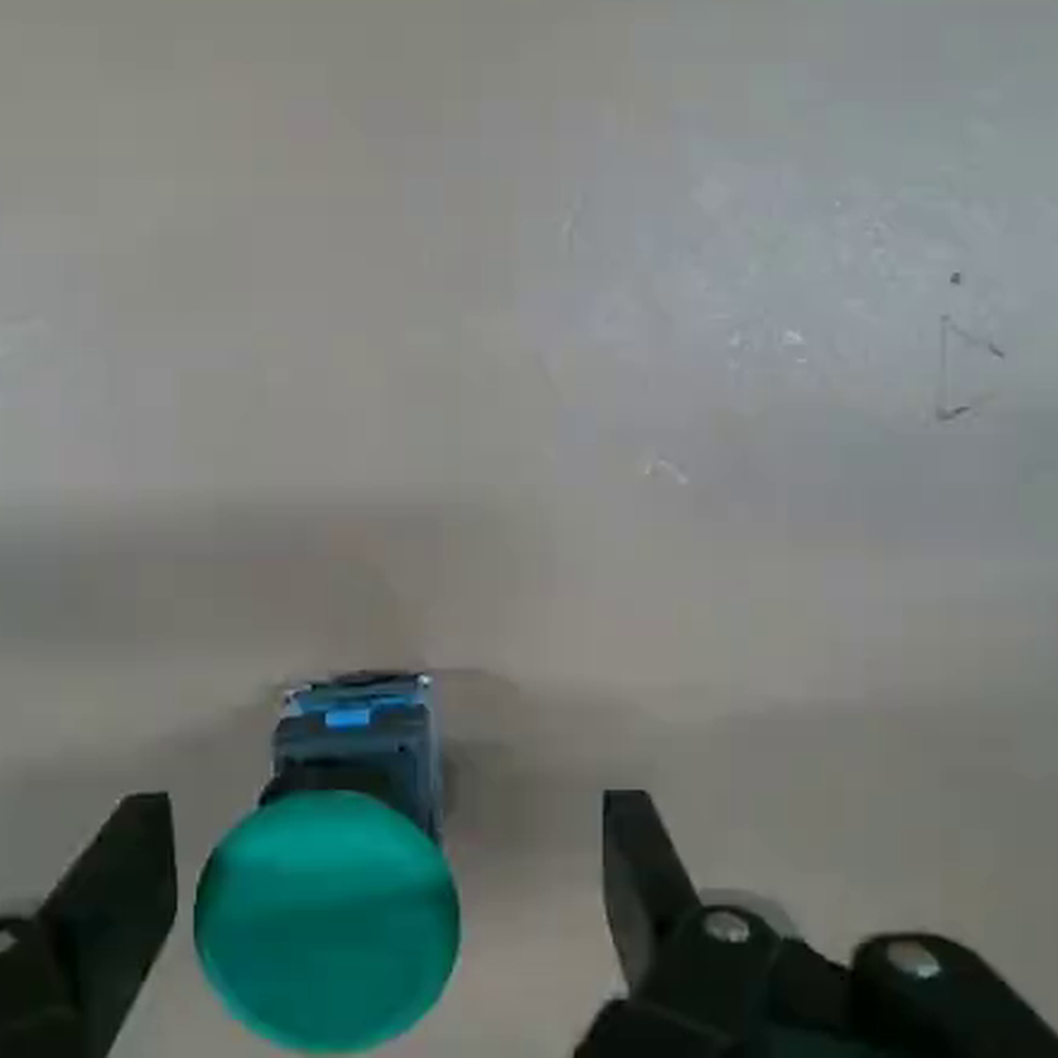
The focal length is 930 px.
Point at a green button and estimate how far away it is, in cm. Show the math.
Position in the image: (329, 901)
Opposite edges: (195, 922), (458, 922)
Size in pixels = 458 - 195 = 263 px
Physical size ≈ 3.8 cm
Depth = focal length × physical size / size in pixels = 930 × 3.8 / 263 = 13.4 cm
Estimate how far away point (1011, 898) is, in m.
0.202
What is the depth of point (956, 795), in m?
0.202
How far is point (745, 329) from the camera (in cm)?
19.8
